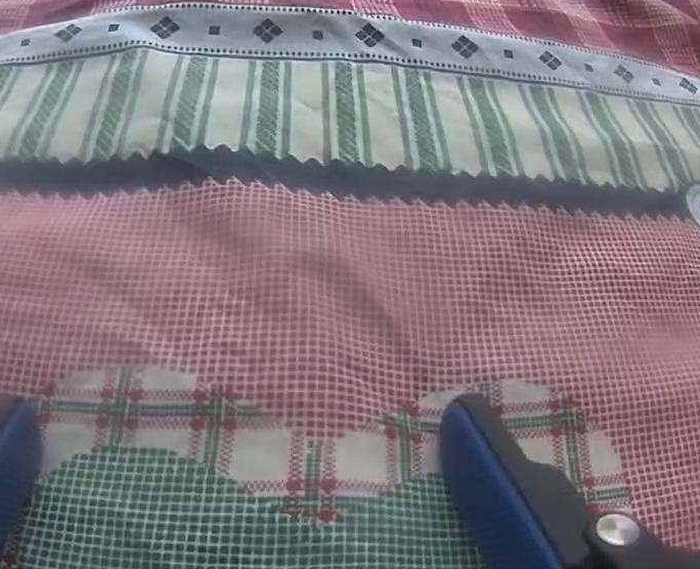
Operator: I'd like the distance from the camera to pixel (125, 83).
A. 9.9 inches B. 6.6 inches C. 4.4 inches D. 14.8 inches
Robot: B
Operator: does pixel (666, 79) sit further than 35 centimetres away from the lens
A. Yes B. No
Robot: B
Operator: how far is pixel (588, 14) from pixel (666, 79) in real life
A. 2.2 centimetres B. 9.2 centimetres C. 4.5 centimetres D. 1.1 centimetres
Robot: C
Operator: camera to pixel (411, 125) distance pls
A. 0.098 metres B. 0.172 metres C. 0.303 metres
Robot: B
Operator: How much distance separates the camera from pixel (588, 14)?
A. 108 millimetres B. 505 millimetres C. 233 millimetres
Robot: C
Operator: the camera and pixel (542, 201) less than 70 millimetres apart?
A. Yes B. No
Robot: B
